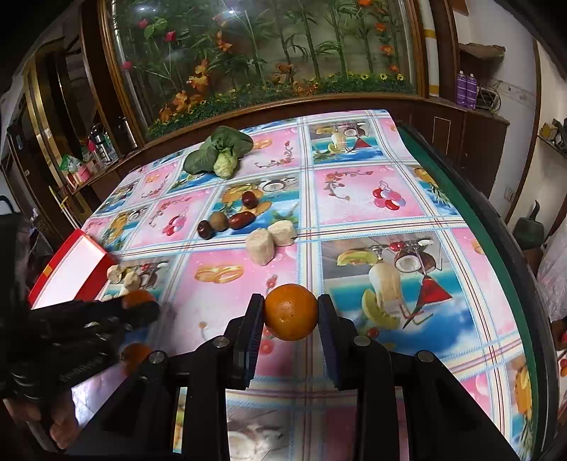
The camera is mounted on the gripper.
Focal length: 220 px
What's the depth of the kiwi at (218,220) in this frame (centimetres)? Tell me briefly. Roughly 23.9 centimeters from the viewpoint.
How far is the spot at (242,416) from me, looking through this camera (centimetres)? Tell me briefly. Approximately 11.0 centimeters.
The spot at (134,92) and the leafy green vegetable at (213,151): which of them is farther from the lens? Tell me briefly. That would be the spot at (134,92).
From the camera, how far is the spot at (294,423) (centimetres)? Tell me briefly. 10.3 centimeters, roughly.
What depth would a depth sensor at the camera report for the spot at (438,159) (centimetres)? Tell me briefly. Its depth is about 27.9 centimeters.
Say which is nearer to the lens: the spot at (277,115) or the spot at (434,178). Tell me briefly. Looks like the spot at (434,178).
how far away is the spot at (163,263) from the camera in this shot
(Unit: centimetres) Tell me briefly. 23.0 centimeters.
